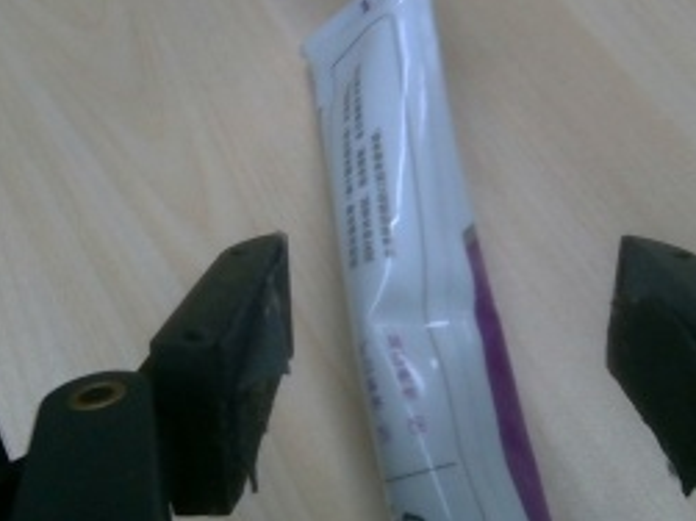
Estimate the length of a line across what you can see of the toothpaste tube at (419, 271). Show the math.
True size ≈ 3.2 cm
Edges: (344, 288), (482, 257)
Size in the image = sqrt((482 - 344)^2 + (288 - 257)^2) = 141 px
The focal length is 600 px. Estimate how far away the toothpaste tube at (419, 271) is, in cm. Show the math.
Distance from the camera = focal length * true size / size in the image = 600 * 3.2 / 141 = 13.6 cm
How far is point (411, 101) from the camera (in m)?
0.14
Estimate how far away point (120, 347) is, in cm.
14.5
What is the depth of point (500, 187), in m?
0.16
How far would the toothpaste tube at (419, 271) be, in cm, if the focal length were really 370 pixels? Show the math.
Distance from the camera = focal length * true size / size in the image = 370 * 3.2 / 141 = 8.4 cm
